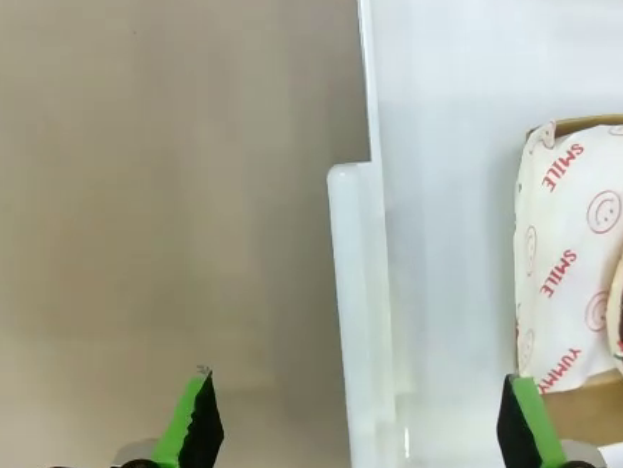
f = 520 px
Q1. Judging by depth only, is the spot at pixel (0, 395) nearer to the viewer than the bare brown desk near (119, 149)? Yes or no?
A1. No.

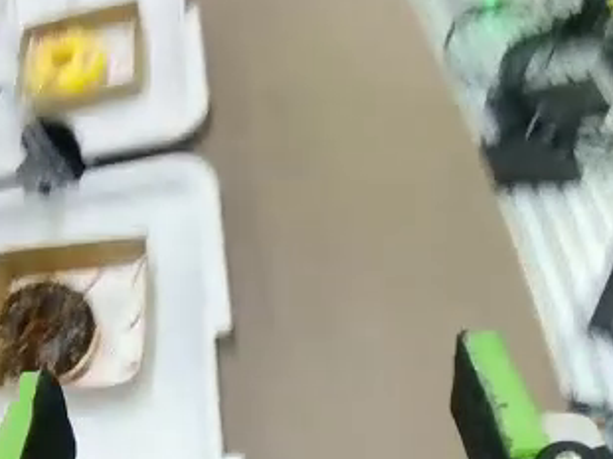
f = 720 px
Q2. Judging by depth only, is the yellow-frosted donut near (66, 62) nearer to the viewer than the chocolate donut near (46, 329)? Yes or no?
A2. No.

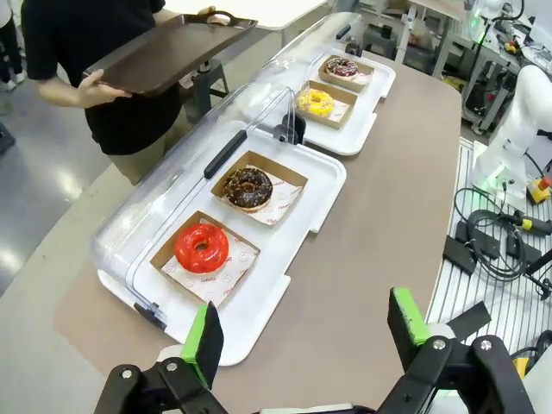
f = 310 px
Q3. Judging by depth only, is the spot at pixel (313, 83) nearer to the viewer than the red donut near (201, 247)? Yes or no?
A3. No.

